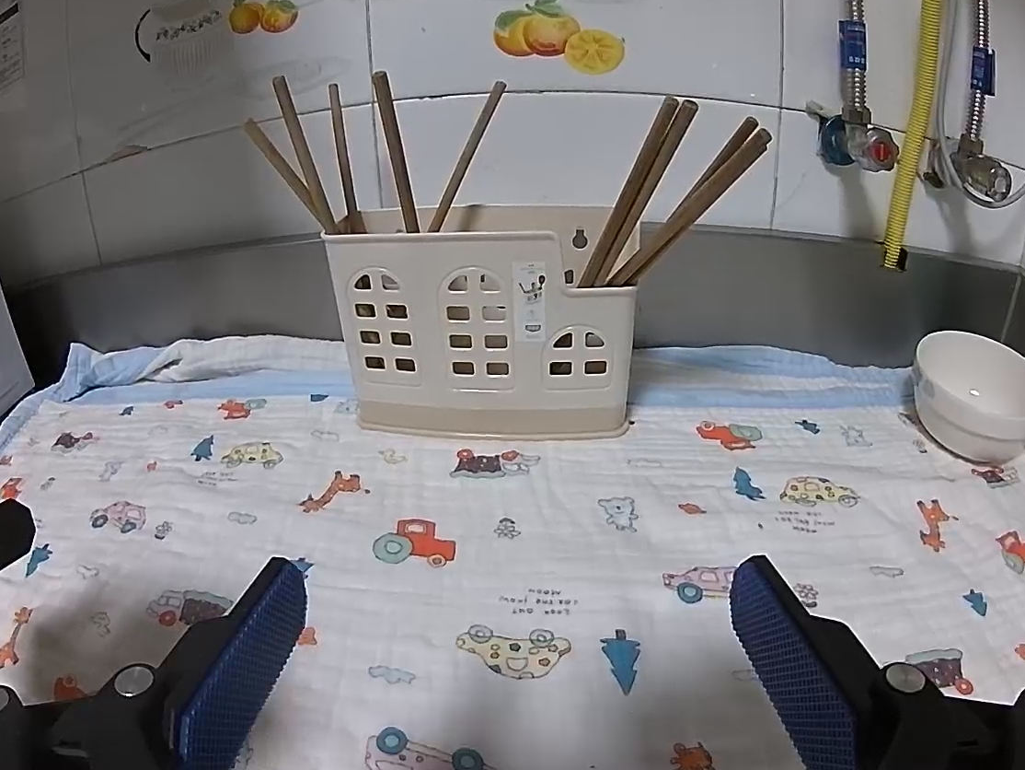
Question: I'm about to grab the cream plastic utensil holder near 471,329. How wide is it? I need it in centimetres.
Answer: about 18.7 cm

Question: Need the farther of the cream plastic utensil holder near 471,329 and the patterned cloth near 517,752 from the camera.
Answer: the cream plastic utensil holder

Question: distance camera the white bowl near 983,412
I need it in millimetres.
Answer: about 293 mm

